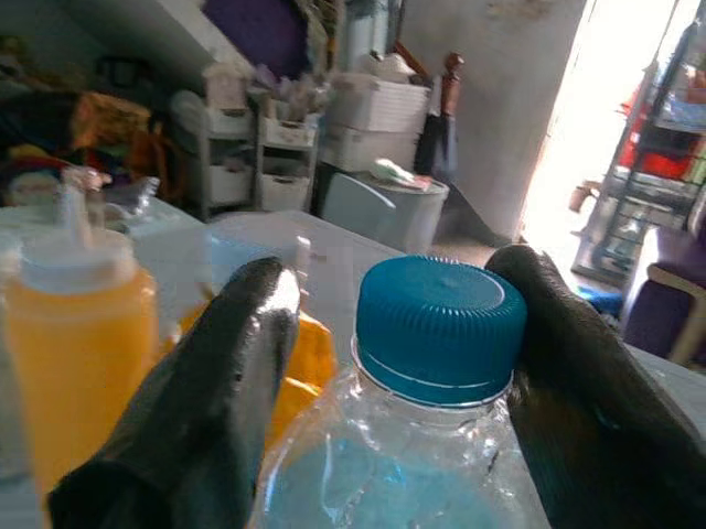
Please report the distance between the lens and point (127, 251). Give it in millimetres.
Answer: 194
Please report the distance between the lens and point (435, 316). Give it in millimetres.
Answer: 73
Please report the distance between the lens and point (427, 397). Give it in millimetres.
Answer: 78
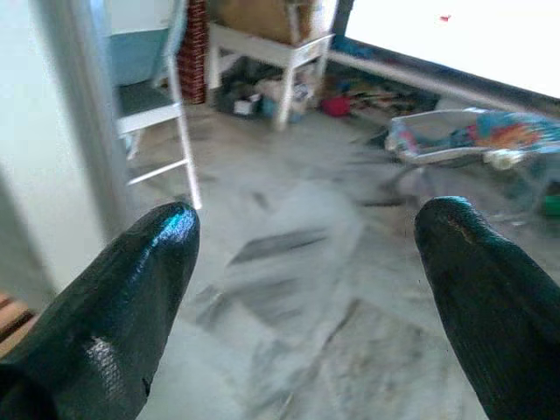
Please report the distance between the lens and point (100, 117). Give it in millimetres.
Answer: 390
Please report the distance between the lens and point (181, 292). Give it in millimetres.
Answer: 89
Please report the distance between the lens and point (139, 240). Give it in millimetres.
Answer: 74
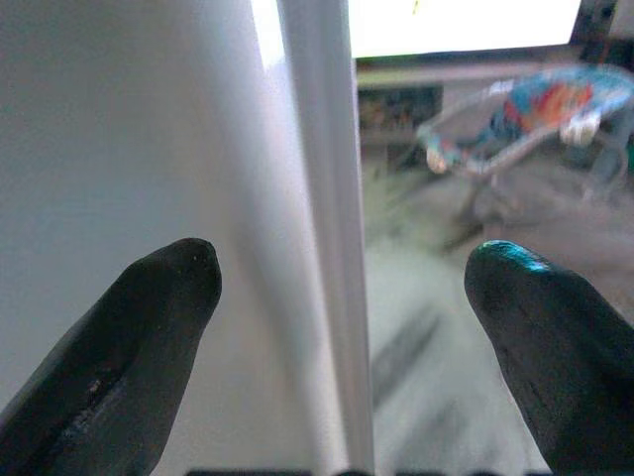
Please report the distance between the lens and point (585, 336). Give it in millimetres.
Answer: 64
Please report the distance between the lens and point (133, 336). Give it in millimetres.
Answer: 65
Please report the distance between the lens and point (486, 176). Give it in millimetres.
Answer: 1126
